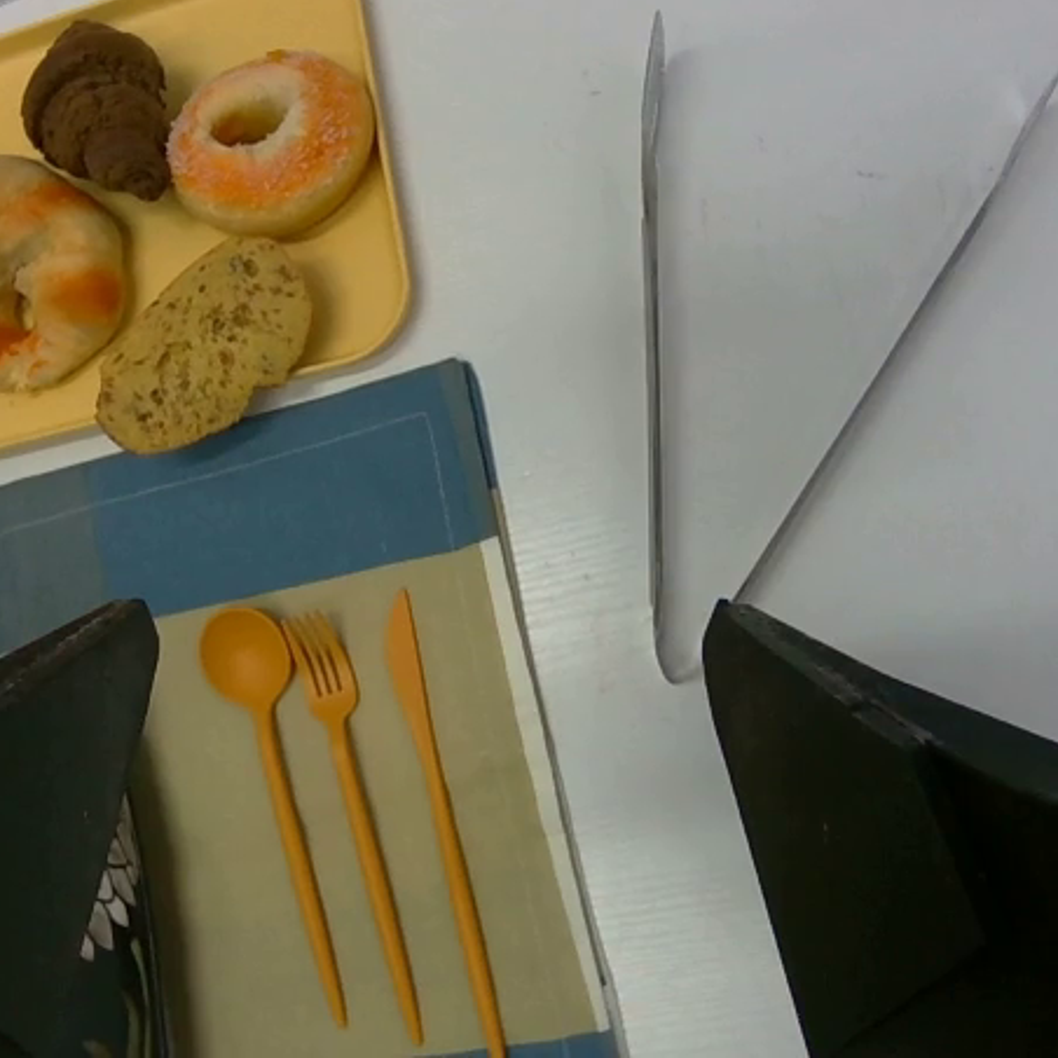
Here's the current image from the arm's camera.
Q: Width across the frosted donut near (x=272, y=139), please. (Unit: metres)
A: 0.092 metres
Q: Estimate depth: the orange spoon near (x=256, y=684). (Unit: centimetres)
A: 39.7 centimetres
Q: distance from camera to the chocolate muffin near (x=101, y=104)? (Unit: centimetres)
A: 40.9 centimetres
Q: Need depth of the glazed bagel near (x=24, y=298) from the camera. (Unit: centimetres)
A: 45.4 centimetres
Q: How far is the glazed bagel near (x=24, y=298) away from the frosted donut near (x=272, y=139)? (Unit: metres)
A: 0.152 metres
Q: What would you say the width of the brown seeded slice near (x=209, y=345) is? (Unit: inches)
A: 2.3 inches
